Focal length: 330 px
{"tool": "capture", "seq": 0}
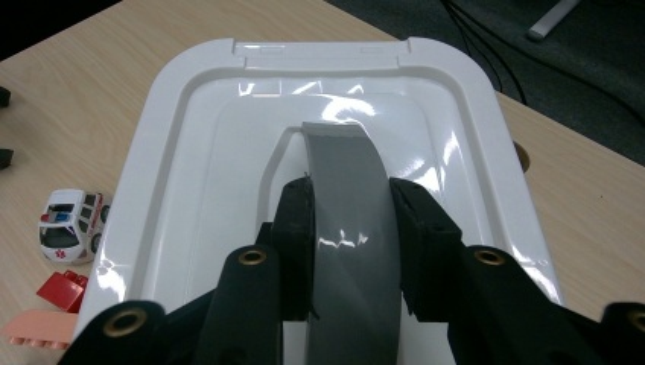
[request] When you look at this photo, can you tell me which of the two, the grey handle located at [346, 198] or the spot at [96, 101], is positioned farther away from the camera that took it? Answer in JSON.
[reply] {"estimate": "spot at [96, 101]"}
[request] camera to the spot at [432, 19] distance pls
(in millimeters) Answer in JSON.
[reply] {"estimate_mm": 1479}
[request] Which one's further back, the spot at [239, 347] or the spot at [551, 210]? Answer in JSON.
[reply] {"estimate": "spot at [551, 210]"}
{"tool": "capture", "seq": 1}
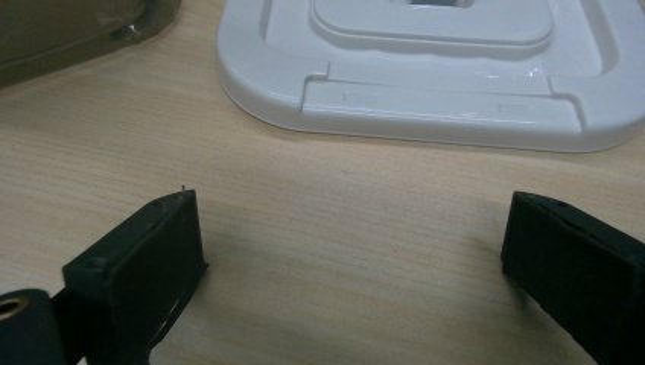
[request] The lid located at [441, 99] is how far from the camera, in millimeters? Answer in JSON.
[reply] {"estimate_mm": 113}
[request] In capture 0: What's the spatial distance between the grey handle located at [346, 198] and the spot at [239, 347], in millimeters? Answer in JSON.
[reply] {"estimate_mm": 65}
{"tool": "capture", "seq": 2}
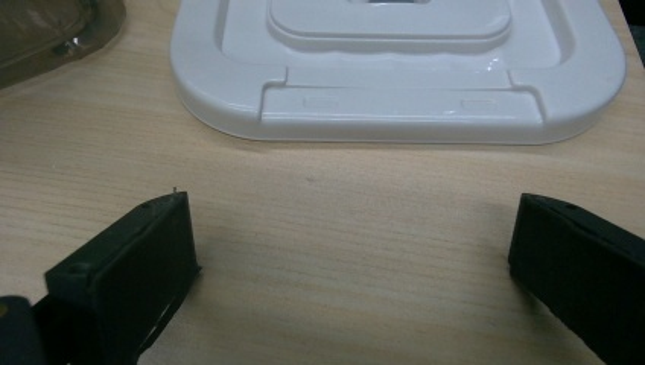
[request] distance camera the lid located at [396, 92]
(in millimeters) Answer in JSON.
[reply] {"estimate_mm": 112}
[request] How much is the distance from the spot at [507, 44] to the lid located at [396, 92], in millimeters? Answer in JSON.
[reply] {"estimate_mm": 55}
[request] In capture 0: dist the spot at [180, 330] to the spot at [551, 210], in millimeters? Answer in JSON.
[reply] {"estimate_mm": 364}
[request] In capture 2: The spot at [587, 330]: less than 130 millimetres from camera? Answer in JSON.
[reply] {"estimate": true}
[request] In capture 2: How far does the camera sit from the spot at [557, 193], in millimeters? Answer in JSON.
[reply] {"estimate_mm": 107}
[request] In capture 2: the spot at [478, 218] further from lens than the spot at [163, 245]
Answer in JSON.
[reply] {"estimate": true}
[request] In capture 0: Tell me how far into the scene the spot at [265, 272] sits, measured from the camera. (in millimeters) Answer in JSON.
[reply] {"estimate_mm": 70}
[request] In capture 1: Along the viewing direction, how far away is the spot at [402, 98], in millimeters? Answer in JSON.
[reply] {"estimate_mm": 114}
